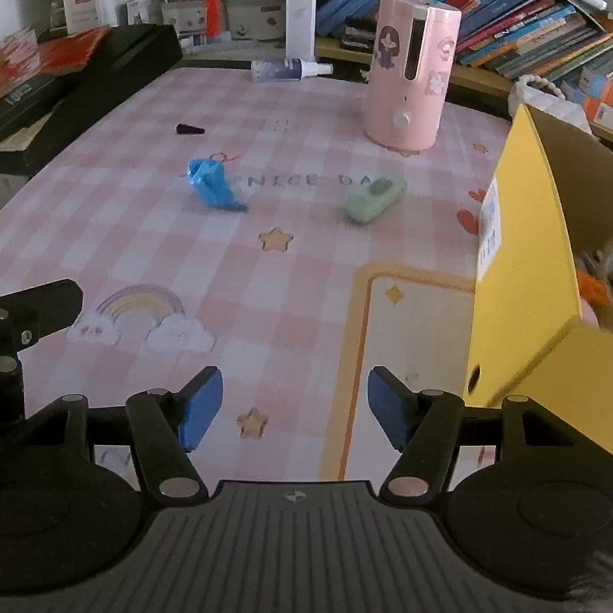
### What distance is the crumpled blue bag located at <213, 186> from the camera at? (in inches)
11.7 in

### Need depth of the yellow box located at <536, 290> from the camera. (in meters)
0.153 m

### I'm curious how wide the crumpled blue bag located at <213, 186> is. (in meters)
0.027 m

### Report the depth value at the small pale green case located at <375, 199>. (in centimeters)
30.5 cm

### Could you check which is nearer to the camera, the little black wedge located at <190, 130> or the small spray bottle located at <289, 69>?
The little black wedge

